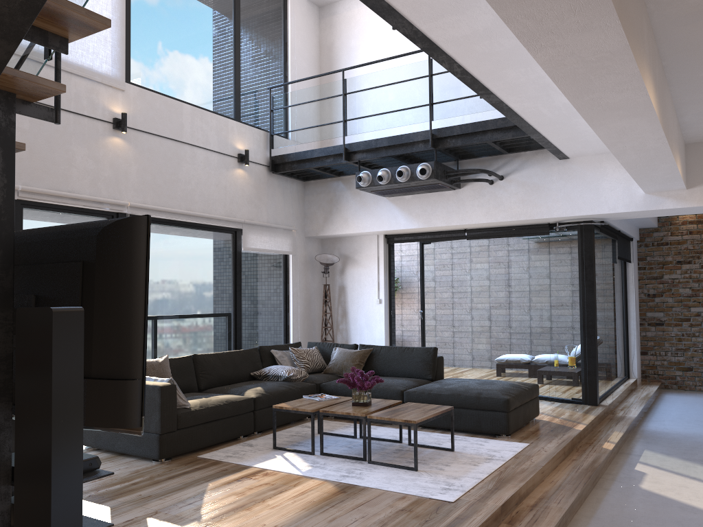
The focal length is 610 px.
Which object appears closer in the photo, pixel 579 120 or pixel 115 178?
pixel 579 120

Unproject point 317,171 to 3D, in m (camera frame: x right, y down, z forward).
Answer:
(-0.42, -1.26, 7.57)

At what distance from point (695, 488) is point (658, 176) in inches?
98.6

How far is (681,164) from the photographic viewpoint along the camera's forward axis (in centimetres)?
523

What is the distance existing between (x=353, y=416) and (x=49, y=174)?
3.24m

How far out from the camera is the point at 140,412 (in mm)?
2066

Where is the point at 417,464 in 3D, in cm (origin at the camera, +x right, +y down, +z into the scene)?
(46, 133, 424)

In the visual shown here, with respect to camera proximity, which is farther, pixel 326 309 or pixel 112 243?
pixel 326 309

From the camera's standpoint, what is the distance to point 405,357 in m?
6.52

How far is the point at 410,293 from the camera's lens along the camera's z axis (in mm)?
11338

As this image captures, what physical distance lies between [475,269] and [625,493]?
399 centimetres

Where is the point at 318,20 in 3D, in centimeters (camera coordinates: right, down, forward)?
(-46, -360, 867)

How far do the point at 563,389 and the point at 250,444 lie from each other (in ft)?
12.5

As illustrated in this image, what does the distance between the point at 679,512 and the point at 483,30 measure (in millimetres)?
3275

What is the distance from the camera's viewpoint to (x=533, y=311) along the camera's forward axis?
288 inches

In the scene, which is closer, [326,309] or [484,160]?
[484,160]

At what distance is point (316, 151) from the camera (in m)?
7.26

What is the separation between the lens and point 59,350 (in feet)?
4.41

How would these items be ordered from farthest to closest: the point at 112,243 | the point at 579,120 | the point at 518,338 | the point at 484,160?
the point at 518,338
the point at 484,160
the point at 579,120
the point at 112,243

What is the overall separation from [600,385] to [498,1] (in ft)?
19.6

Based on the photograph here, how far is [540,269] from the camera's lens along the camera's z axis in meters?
7.26

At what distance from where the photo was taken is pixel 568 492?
4075mm

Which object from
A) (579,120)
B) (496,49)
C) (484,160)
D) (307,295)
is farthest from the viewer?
(307,295)
